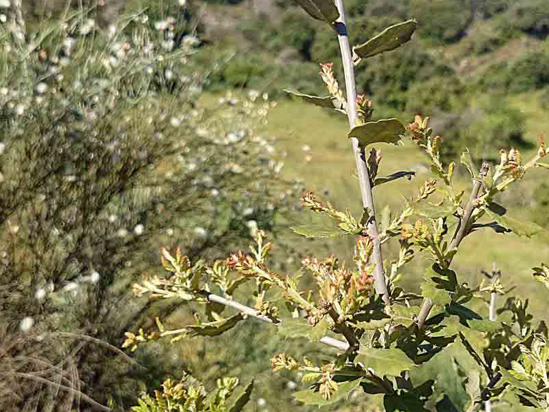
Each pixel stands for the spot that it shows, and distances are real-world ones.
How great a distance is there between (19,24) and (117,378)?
8.20 feet

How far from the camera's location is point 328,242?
5.76 metres

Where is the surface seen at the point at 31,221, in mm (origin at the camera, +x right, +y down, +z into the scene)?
(-1340, 90, 3600)

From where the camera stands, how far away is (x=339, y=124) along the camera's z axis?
50.5ft

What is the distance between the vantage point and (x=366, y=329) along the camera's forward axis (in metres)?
0.85

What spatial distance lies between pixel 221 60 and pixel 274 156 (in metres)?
0.98

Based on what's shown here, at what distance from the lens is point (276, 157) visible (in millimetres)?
6174

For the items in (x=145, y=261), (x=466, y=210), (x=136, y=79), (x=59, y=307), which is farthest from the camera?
(x=136, y=79)

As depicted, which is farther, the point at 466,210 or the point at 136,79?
the point at 136,79

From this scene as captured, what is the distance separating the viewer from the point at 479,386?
1.20 m

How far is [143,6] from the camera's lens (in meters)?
4.73

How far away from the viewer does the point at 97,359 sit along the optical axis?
3.09m

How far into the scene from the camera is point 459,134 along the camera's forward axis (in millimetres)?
14665

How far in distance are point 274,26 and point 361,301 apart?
95.7 ft

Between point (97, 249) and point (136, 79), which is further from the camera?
point (136, 79)

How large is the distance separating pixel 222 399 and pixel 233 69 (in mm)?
15801

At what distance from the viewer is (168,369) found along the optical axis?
3405 millimetres

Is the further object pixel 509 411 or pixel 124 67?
pixel 124 67

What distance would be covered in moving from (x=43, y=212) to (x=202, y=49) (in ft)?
9.26

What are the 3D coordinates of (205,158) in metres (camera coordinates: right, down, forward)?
(-0.49, -0.34, 4.50)

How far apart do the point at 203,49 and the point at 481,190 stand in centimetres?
597

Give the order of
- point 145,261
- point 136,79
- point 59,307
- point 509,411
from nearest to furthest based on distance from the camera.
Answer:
point 509,411 < point 59,307 < point 145,261 < point 136,79

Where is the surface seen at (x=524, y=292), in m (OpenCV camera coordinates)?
(2.46, 0.86, 5.80)
